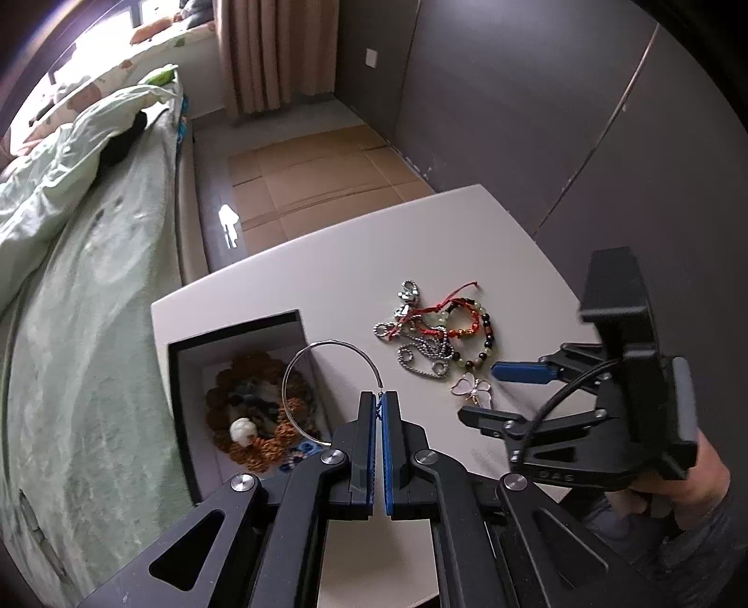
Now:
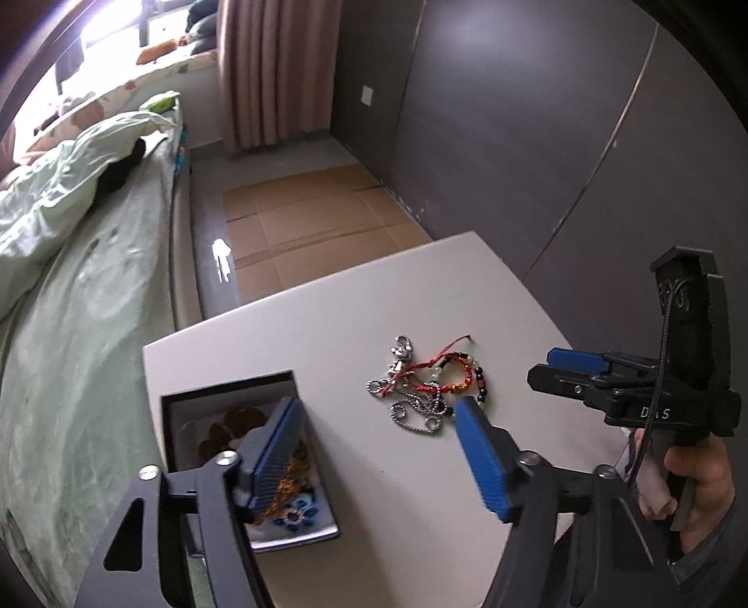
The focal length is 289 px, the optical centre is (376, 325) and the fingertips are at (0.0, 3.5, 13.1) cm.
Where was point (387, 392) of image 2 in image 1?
[394, 335]
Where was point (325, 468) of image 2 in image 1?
[331, 412]
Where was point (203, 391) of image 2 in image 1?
[209, 335]
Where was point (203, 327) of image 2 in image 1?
[209, 280]
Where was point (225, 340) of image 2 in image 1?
[230, 289]
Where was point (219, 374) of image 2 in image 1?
[225, 321]
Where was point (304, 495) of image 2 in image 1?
[309, 439]
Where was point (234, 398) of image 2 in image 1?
[240, 342]
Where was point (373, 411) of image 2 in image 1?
[380, 354]
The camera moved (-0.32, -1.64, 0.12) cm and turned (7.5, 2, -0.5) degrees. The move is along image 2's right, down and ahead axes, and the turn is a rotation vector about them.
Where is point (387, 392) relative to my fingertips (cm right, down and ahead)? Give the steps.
Match in image 1: (394, 335)
Lens distortion: small
With the camera's turn undone = (394, 335) rotated by (-7.5, -2, 0.5) degrees = (384, 373)
Parallax in y = 373 − 392 = -19 px
Pixels from centre = 373 − 325 = 48 px
Depth = (focal length × move down − pixels from centre × move ahead) ÷ parallax = (289 × (-1.64) − 48 × 0.12) ÷ (-19) = (-473.96 − 5.76) ÷ (-19) = -479.72 ÷ (-19) = 25.2 cm
Right of the camera = (x − centre x) × depth ÷ focal length = (387 − 376) × 25.2 ÷ 289 = 1.0 cm
Down from the camera = (y − centre y) × depth ÷ focal length = (392 − 325) × 25.2 ÷ 289 = 5.8 cm
Offset = (right, down, depth) − fingertips = (1.0, 5.8, 25.2) − (0.0, 3.5, 13.1) = (1.0, 2.3, 12.1) cm
If I closed now, would that point be between the fingertips? no
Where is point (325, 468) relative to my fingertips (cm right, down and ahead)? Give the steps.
Match in image 1: (331, 412)
Lens distortion: too large to triangulate
Estimated depth ≈ 20.5 cm
Right of the camera ≈ -4.1 cm
Down from the camera ≈ 11.3 cm
Offset = (right, down, depth) − fingertips = (-4.1, 11.3, 20.5) − (0.0, 3.5, 13.1) = (-4.1, 7.8, 7.4) cm
If I closed now, would that point be between the fingertips? no
